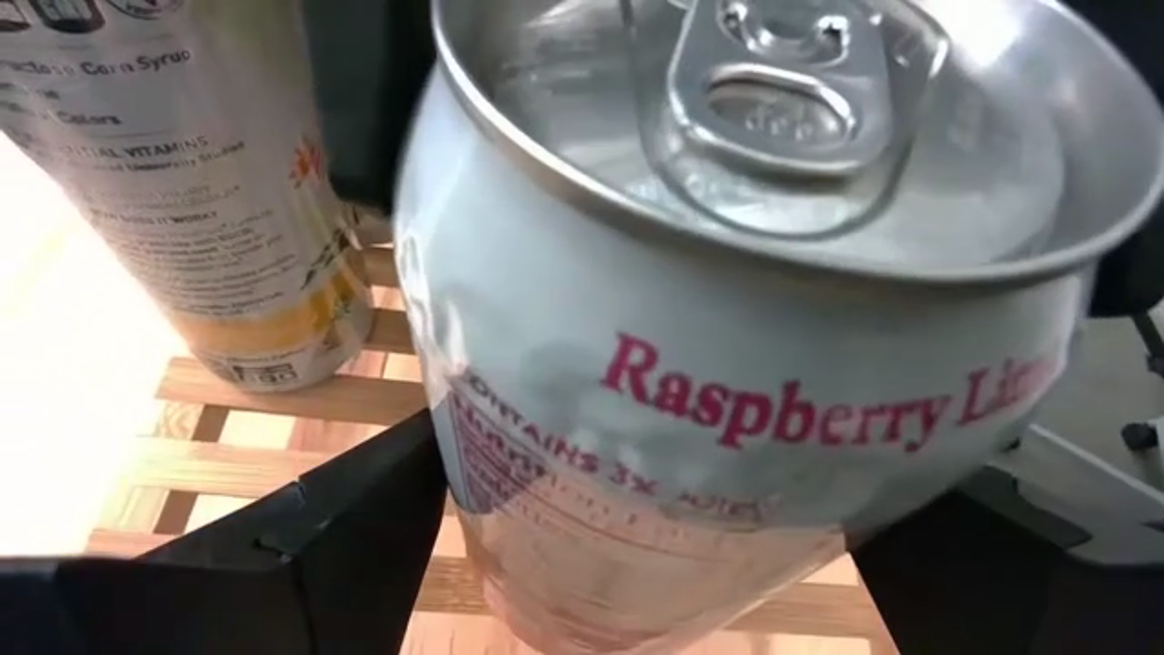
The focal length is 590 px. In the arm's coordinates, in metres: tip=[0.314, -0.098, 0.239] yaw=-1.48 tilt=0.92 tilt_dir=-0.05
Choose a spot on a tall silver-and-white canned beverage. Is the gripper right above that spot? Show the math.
Tall silver-and-white canned beverage: at (766, 208)
Where the gripper would land: (640, 435)
Error right in the picture: about -0.003 m
Error up in the picture: about -0.003 m
Picture right, in the arm's axes = (cos(yaw), sin(yaw)) = (cos(-1.48), sin(-1.48)) = (0.091, -0.996)
Picture up, in the arm's axes = (-sin(yaw), cos(yaw)) = (0.996, 0.091)
Move = error right * picture right + error up * picture up = -0.003 * (0.091, -0.996) + (-0.003) * (0.996, 0.091) = (-0.003, 0.003) m
New position = tip + move = (0.314, -0.098) + (-0.003, 0.003) = (0.311, -0.095) m
Length of the move = sqrt((-0.003)^2 + 0.003^2) = 0.004 m
Lined up (within 0.02 m)? 0.004 < 0.02, so yes
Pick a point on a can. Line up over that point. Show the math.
Can: at (159, 110)
Where the gripper would land: (640, 435)
Error right in the picture: about -0.087 m
Error up in the picture: about 0.042 m
Picture right, in the arm's axes = (cos(yaw), sin(yaw)) = (cos(-1.48), sin(-1.48)) = (0.091, -0.996)
Picture up, in the arm's axes = (-sin(yaw), cos(yaw)) = (0.996, 0.091)
Move = error right * picture right + error up * picture up = -0.087 * (0.091, -0.996) + 0.042 * (0.996, 0.091) = (0.034, 0.090) m
New position = tip + move = (0.314, -0.098) + (0.034, 0.090) = (0.348, -0.008) m
Length of the move = sqrt(0.034^2 + 0.090^2) = 0.096 m
Lined up before moving (within 0.02 m)? 0.096 >= 0.02, so no
